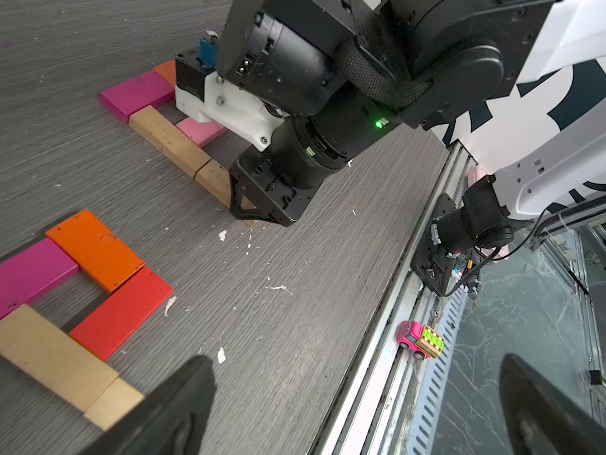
depth from camera for pixel (420, 84)
In m, please. Round it.
About 0.15 meters
how far away is pixel (419, 165) from the camera in this shot
In m, please. Round it.
About 0.55 meters
Guess how far pixel (526, 348) is from the lens. In m, please. Round it.
About 0.50 meters
Less than 0.52 meters from the camera: is that where pixel (294, 154) is?
Yes
What's the depth to pixel (226, 347) in m? Round it.
About 0.29 meters
Camera-to-pixel (114, 291) range in m? Round it.
About 0.26 meters
From the camera, how far is pixel (462, 403) in m? Round it.
About 0.39 meters
